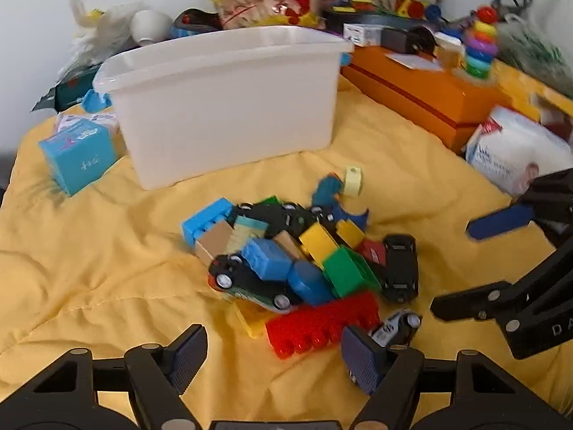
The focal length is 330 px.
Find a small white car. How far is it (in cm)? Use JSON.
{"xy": [396, 326], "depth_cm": 20.0}
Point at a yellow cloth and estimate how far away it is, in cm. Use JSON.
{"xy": [78, 261], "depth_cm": 27.0}
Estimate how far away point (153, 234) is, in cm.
28.9
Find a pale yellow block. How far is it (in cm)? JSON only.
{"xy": [352, 181], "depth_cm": 32.0}
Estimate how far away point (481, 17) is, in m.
0.302
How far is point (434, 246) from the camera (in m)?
0.275
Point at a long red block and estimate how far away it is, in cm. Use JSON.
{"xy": [322, 326], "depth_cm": 20.4}
